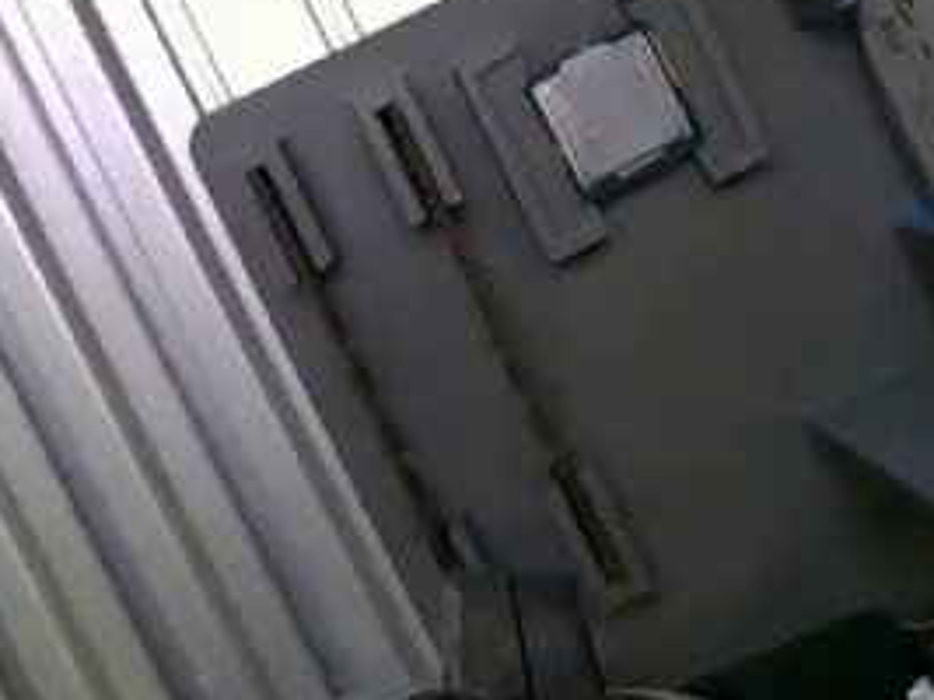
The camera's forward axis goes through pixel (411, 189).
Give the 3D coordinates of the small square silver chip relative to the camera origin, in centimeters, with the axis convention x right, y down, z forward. (5.2, -1.8, 35.5)
